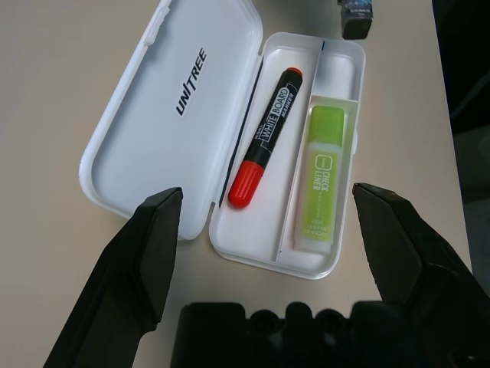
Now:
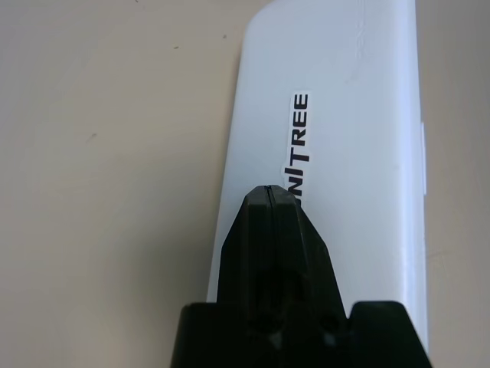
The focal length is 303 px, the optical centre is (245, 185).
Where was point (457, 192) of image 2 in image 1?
[384, 175]
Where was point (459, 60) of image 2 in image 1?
[399, 95]
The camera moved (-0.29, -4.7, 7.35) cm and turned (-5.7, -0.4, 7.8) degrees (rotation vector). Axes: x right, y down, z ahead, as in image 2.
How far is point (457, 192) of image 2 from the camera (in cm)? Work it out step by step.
Same point in image 1: (384, 175)
Lens distortion: small
Corrected for the turn = (384, 175) rotated by (5.7, 0.4, -7.8) degrees = (383, 125)
Parallax in x = 383 - 457 = -74 px
Pixels from centre = 383 - 245 = 138 px
Depth = (focal length · move right - pixels from centre · move ahead) / parallax = (303 · (-0.29) - 138 · 7.35) / (-74) = (-87.87 - 1014.3) / (-74) = -1102.17 / (-74) = 14.9 cm
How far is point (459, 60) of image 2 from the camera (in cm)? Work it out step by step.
Same point in image 1: (399, 95)
Lens distortion: small
Corrected for the turn = (399, 95) rotated by (5.7, 0.4, -7.8) degrees = (391, 39)
Parallax in x = 391 - 459 = -68 px
Pixels from centre = 391 - 245 = 146 px
Depth = (focal length · move right - pixels from centre · move ahead) / parallax = (303 · (-0.29) - 146 · 7.35) / (-68) = (-87.87 - 1073.1) / (-68) = -1160.97 / (-68) = 17.1 cm
